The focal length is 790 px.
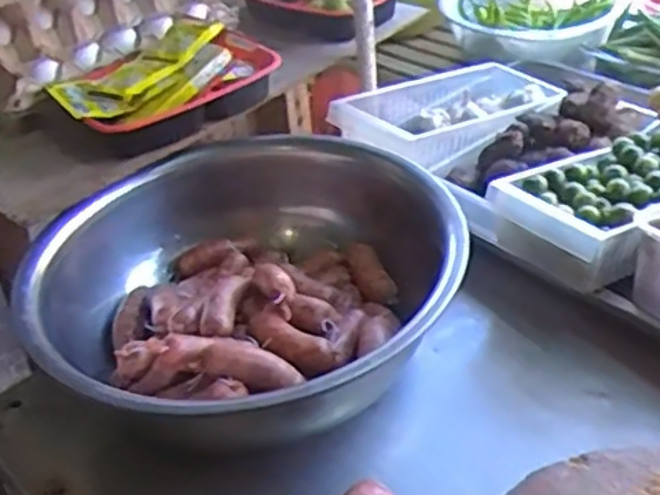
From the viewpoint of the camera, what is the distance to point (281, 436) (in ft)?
2.04

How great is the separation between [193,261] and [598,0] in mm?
734

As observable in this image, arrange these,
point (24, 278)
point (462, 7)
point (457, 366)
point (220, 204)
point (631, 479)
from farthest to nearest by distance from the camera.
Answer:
point (462, 7) > point (220, 204) > point (457, 366) > point (24, 278) > point (631, 479)

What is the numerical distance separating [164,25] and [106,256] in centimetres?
28.9

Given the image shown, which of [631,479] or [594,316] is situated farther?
[594,316]

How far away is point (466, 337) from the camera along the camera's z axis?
76.2 centimetres

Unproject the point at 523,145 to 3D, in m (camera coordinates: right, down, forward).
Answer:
(0.215, -0.114, 0.869)

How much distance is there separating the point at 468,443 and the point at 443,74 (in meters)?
0.51

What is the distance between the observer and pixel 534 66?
3.760 ft

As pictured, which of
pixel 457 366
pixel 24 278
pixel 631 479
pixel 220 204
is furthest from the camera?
pixel 220 204

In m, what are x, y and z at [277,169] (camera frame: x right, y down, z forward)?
(-0.055, -0.081, 0.830)

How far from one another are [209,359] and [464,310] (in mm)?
281

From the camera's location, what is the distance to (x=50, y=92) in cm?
80.9

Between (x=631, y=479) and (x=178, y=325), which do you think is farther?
(x=178, y=325)

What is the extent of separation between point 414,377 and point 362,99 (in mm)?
365

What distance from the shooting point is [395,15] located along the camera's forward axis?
1002 millimetres

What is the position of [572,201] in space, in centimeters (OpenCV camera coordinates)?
(22.6, -4.3, 72.7)

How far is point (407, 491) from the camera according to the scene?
2.082ft

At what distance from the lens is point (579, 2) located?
120.9 cm

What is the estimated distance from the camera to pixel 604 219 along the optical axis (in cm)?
70.0

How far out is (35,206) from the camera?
0.76m

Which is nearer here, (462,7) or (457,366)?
(457,366)

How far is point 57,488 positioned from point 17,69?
42.2 centimetres
